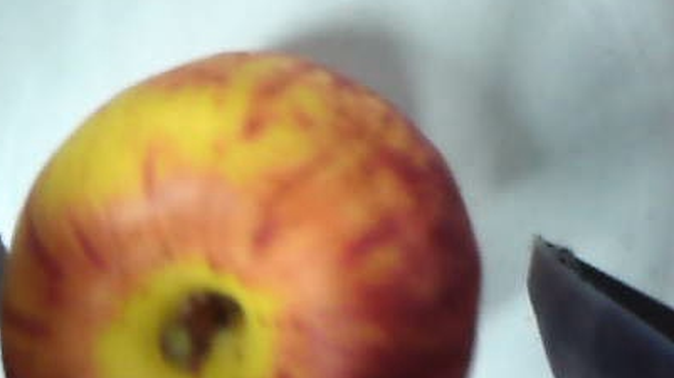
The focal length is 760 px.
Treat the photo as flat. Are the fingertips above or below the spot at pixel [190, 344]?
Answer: above
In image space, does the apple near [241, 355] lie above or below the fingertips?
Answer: below
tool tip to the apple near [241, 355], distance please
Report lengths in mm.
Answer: 38 millimetres
